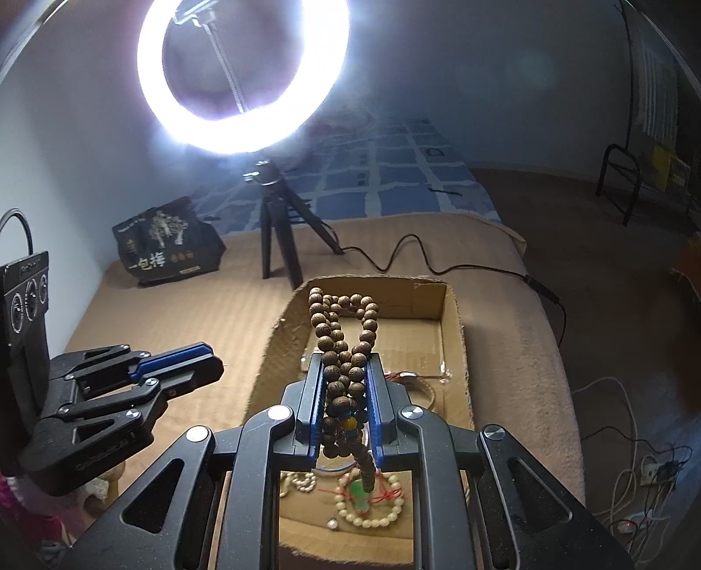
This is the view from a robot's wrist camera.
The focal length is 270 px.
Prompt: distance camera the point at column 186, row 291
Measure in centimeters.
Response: 44 centimeters

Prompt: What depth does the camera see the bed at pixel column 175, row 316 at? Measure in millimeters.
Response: 396 millimeters

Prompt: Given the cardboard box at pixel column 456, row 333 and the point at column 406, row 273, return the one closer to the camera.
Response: The cardboard box at pixel column 456, row 333

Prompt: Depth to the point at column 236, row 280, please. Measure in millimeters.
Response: 432 millimeters

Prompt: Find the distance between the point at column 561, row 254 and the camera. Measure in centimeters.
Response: 77 centimeters

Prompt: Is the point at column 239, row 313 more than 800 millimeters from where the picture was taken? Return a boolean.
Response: False

